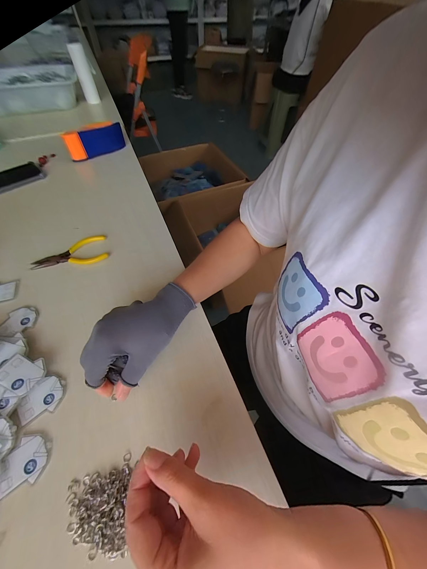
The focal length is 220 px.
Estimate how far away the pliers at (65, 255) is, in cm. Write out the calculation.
Edges: (30, 267), (108, 252)
True size across the view ≈ 14.1 cm
Apparent size = √((108 − 30)² + (267 − 252)²) = 79 px
Depth = focal length × true size ÷ apparent size = 220 × 14.1 ÷ 79 = 39.3 cm
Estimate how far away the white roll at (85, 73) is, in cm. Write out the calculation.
Edges: (73, 42), (95, 104)
True size across the view ≈ 22.7 cm
Apparent size = √((95 − 73)² + (104 − 42)²) = 66 px
Depth = focal length × true size ÷ apparent size = 220 × 22.7 ÷ 66 = 75.7 cm
